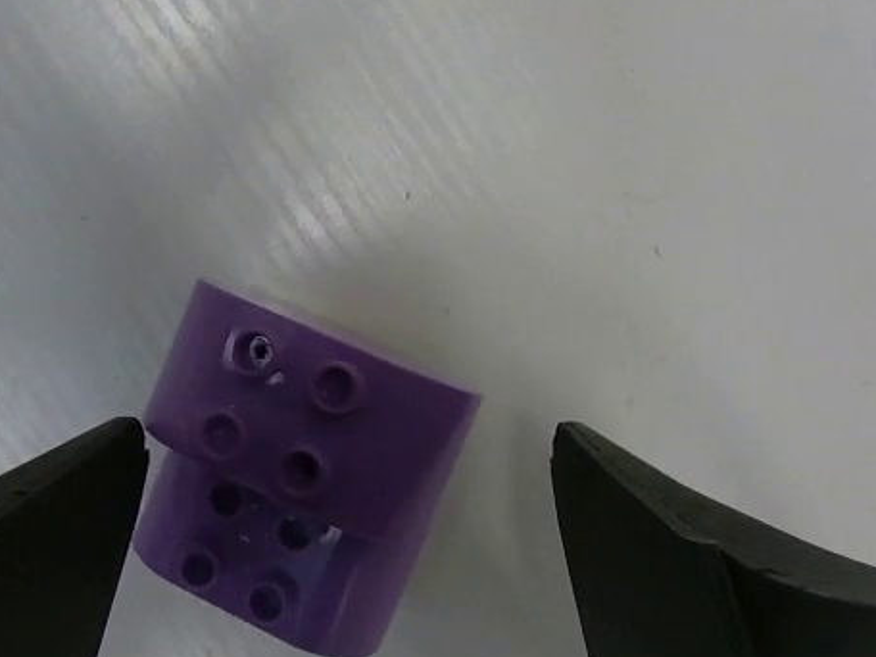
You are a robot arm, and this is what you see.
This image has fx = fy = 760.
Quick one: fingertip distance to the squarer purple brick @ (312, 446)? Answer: 21 millimeters.
